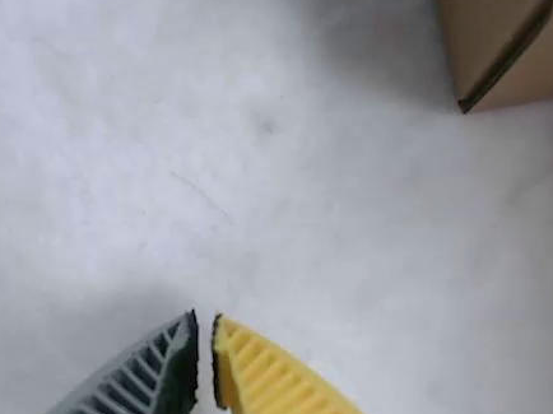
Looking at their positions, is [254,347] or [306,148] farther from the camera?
[306,148]

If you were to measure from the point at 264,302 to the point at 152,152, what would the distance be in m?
0.060

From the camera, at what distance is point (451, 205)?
17.4cm

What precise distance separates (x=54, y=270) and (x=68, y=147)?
1.61 inches

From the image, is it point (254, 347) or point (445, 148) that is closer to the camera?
point (254, 347)

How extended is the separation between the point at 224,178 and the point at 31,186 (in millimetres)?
64

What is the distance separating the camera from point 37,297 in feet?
0.584

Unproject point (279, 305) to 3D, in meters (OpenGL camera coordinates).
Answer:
(0.001, -0.030, -0.172)

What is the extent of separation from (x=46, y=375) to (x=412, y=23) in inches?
6.16

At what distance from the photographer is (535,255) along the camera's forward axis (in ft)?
0.555

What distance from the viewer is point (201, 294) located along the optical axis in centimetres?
17.4

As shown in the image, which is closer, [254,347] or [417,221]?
[254,347]

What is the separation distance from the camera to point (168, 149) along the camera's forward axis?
184 millimetres

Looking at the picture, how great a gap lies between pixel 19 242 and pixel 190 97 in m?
0.073

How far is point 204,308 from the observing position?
17.3cm

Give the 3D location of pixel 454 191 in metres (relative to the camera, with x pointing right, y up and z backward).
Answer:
(0.052, 0.004, -0.174)

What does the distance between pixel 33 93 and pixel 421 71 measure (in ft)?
0.411

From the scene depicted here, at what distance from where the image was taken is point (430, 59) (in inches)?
7.10

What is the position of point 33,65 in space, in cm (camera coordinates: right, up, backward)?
(-8.2, 4.8, -19.3)

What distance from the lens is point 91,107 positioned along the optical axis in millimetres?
189

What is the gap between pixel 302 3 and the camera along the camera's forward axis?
0.620 ft
